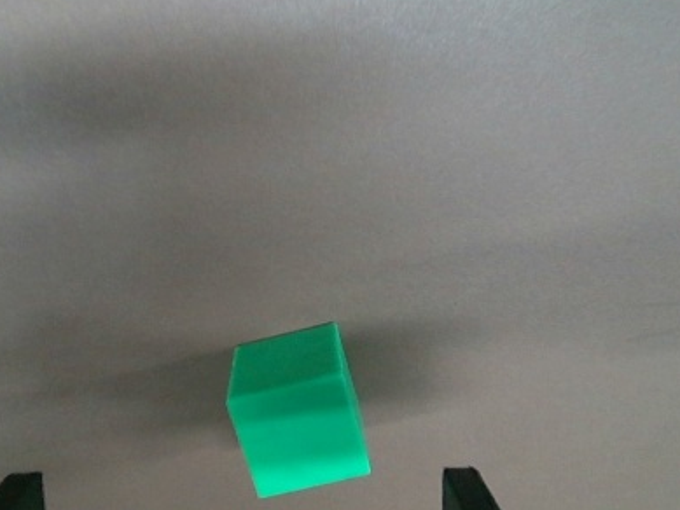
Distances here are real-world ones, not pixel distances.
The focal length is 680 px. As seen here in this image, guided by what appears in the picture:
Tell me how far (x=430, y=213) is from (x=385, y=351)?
48 mm

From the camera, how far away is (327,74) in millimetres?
191

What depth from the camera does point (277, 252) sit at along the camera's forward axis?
0.209 m

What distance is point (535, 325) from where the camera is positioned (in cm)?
22.4

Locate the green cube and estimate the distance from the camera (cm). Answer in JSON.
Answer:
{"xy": [296, 409], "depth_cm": 19.2}

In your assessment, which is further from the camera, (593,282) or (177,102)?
(593,282)

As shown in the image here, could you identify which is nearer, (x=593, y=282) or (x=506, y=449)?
(x=593, y=282)

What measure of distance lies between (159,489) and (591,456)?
0.152m

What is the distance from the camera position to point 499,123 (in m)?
0.199

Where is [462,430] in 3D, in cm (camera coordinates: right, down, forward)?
(4.1, 6.0, 23.6)

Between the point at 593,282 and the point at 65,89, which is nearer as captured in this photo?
the point at 65,89

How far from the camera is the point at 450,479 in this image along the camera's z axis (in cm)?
14.5

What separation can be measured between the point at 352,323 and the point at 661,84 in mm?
115

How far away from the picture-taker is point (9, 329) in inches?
8.34

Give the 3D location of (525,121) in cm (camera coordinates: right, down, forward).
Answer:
(5.3, -3.9, 20.0)

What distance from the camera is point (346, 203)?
205 millimetres

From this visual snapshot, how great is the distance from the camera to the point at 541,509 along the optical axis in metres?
0.250

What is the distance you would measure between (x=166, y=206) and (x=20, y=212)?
0.148 ft
